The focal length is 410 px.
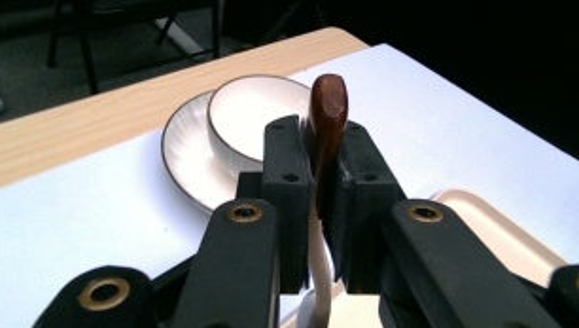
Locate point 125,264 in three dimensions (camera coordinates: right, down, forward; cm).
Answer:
(-12.4, 7.6, 31.0)

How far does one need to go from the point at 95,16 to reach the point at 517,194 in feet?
3.333

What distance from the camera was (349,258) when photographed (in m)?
0.088

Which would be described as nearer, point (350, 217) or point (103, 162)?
point (350, 217)

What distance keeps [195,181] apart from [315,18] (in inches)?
50.75

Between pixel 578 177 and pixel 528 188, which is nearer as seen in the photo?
pixel 528 188

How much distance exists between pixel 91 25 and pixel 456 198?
3.255ft

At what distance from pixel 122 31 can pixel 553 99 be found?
151.2cm

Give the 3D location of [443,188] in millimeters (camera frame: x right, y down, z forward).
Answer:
(166, 26, 446)

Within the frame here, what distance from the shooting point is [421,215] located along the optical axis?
0.254 feet

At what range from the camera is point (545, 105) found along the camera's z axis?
0.952 meters

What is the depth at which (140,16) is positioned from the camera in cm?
109.4

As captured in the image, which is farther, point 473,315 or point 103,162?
point 103,162

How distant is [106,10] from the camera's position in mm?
1027

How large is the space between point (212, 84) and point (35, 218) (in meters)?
0.271

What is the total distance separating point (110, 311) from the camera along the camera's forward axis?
57 mm

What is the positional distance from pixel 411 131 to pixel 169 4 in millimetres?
881

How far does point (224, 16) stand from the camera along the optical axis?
1636 mm

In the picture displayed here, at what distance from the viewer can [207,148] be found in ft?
1.298

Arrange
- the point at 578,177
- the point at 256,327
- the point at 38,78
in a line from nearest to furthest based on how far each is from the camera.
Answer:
the point at 256,327 → the point at 578,177 → the point at 38,78

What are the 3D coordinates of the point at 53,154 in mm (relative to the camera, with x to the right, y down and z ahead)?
(-229, -9, 393)

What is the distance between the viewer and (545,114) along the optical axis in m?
0.958

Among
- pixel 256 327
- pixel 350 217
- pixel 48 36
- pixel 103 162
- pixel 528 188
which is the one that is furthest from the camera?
pixel 48 36
